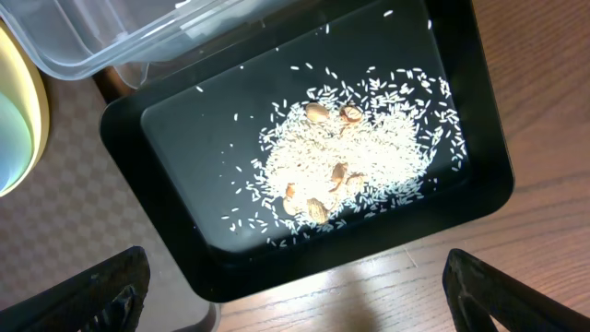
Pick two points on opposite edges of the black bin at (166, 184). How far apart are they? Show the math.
True span ≈ 26.9 cm
Opposite edges: (135, 196), (489, 76)
Span in the image = √((489 - 135)² + (196 - 76)²) = 374 px
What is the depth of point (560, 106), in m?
0.24
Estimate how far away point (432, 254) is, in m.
0.28
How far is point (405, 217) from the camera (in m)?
0.26
